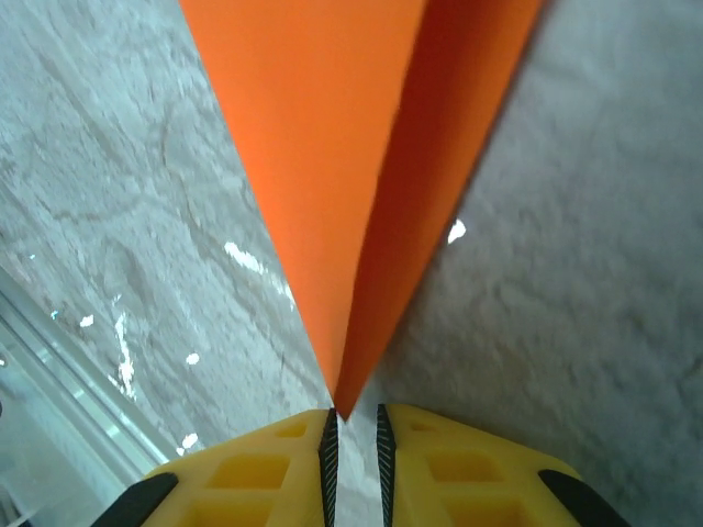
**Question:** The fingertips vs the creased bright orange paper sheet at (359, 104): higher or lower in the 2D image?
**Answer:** Lower

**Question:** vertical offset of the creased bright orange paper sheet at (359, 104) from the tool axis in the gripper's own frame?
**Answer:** Up 0.066 m

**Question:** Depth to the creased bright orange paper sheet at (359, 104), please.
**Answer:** 0.069 m

